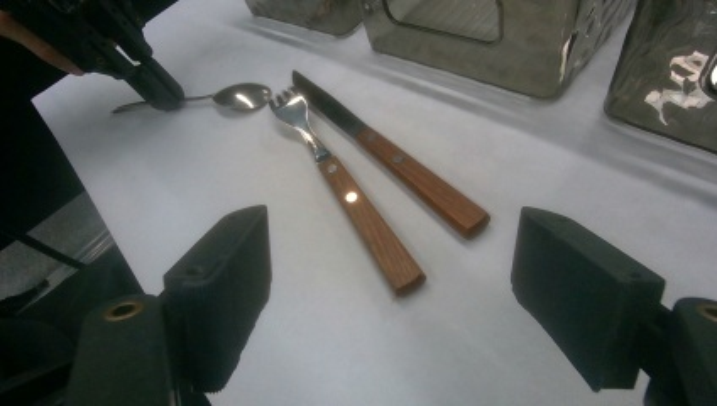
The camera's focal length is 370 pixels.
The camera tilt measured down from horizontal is 52°.
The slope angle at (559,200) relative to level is 0°.
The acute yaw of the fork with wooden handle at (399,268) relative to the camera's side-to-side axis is 61°.
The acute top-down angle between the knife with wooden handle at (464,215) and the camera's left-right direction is 55°.
